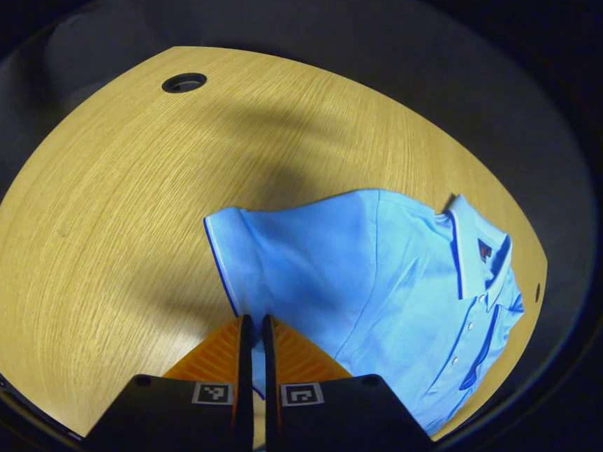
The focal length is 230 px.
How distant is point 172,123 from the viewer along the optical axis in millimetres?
168

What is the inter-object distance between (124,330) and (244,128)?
0.717ft

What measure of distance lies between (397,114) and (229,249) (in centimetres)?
29.2

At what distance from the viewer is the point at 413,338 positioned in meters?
0.148

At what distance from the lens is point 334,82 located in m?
0.247

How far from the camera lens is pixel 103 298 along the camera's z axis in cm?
10.8

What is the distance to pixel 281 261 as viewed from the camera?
0.477 ft

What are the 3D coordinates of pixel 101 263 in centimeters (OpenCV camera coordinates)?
(-14.8, 3.1, 11.6)

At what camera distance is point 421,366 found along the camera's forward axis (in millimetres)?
138

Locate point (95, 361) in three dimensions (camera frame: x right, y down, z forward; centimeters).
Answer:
(-15.7, 12.6, 8.6)

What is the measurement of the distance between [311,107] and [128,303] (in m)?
0.269

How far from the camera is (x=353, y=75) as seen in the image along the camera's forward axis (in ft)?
0.817

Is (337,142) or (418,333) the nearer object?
(418,333)

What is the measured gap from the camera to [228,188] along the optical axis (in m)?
0.160

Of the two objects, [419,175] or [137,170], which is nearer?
[137,170]

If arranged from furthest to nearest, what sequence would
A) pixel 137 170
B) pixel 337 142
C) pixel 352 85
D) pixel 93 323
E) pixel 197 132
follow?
pixel 352 85, pixel 337 142, pixel 197 132, pixel 137 170, pixel 93 323

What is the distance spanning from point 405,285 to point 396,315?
2.8 centimetres

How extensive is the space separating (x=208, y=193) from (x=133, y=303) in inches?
4.33

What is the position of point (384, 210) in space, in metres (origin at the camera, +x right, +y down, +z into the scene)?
(0.070, -0.015, 0.177)

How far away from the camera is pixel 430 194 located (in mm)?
216

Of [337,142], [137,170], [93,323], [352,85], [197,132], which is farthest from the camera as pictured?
[352,85]

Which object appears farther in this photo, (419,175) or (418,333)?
(419,175)

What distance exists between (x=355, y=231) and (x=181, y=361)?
14.7cm
